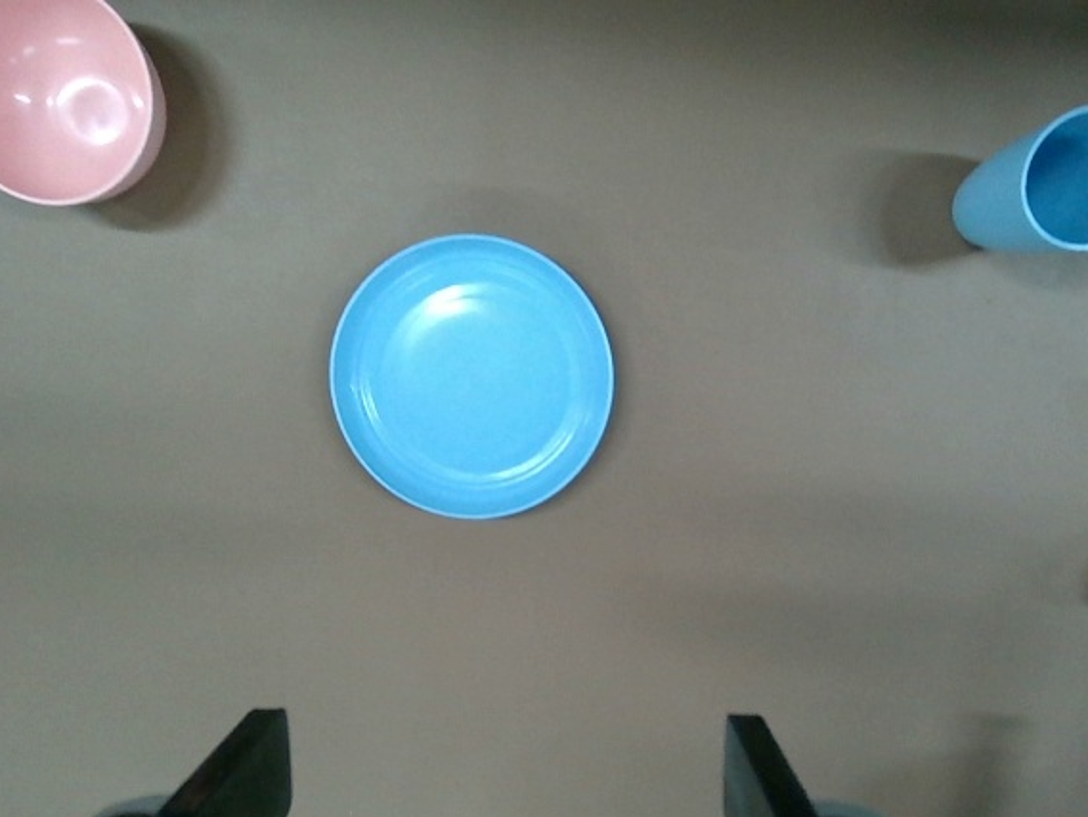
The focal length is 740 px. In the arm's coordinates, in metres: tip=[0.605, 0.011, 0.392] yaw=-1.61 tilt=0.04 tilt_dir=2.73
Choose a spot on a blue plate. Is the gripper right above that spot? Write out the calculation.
Blue plate: at (471, 364)
Going straight down, the gripper lands at: (551, 462)
Offset right in the image ≈ -0.056 m
Offset up in the image ≈ 0.072 m
Image right, in the arm's axes = (cos(yaw), sin(yaw)) = (cos(-1.61), sin(-1.61)) = (-0.039, -0.999)
Image up, in the arm's axes = (-sin(yaw), cos(yaw)) = (0.999, -0.039)
Move = offset right * image right + offset up * image up = -0.056 * (-0.039, -0.999) + 0.072 * (0.999, -0.039) = (0.074, 0.053) m
Goal = tip + move = (0.605, 0.011) + (0.074, 0.053) = (0.679, 0.064) m
Length of the move = sqrt(0.074^2 + 0.053^2) = 0.091 m
Lined up (within 0.02 m)? 0.091 >= 0.02, so no
